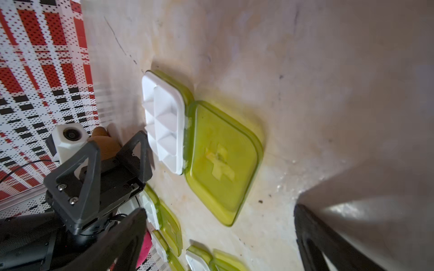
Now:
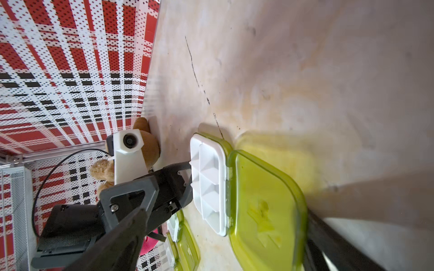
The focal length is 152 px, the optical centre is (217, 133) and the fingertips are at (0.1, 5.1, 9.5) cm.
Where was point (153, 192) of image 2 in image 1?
[95, 152]
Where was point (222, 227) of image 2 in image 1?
[178, 168]
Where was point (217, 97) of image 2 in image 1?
[139, 52]
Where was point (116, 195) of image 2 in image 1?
[61, 174]
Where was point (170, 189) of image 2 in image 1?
[127, 170]
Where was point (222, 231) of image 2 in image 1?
[179, 171]
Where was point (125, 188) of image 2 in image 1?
[68, 164]
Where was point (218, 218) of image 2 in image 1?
[174, 161]
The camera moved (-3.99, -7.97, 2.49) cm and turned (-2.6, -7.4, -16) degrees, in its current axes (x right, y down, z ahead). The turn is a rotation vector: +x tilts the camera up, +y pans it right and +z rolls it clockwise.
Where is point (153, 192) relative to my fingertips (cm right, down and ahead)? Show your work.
Match in image 1: (95, 152)
Lens distortion: small
With the camera's turn undone = (95, 152) rotated by (2.6, 7.4, 16) degrees = (125, 115)
Disparity in y = 115 − 192 = -77 px
Pixels from centre = 115 − 133 = -18 px
Depth = (focal length × move down − pixels from centre × move ahead) / disparity = (152 × (-7.97) − (-18) × 2.49) / (-77) = (-1211.44 − (-44.82)) / (-77) = -1166.62 / (-77) = 15.2 cm
Right of the camera ≈ -6.4 cm
Down from the camera ≈ 5.6 cm
Offset = (right, down, depth) − fingertips = (-6.4, 5.6, 15.2) − (0.1, 5.1, 9.5) = (-6.5, 0.5, 5.7) cm
If I closed now, would that point be between the fingertips? no
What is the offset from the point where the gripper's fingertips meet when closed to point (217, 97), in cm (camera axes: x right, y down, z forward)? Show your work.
Match in image 1: (139, 52)
Lens distortion: small
With the camera's turn undone = (139, 52) rotated by (2.6, 7.4, 16) degrees = (186, 31)
Disparity in y = 31 − 97 = -66 px
Pixels from centre = 31 − 133 = -102 px
Depth = (focal length × move down − pixels from centre × move ahead) / disparity = (152 × (-7.97) − (-102) × 2.49) / (-66) = (-1211.44 − (-253.98)) / (-66) = -957.46 / (-66) = 14.5 cm
Right of the camera ≈ 0.0 cm
Down from the camera ≈ -3.2 cm
Offset = (right, down, depth) − fingertips = (0.0, -3.2, 14.5) − (0.1, 5.1, 9.5) = (-0.1, -8.3, 5.0) cm
If I closed now, would that point be between the fingertips? no
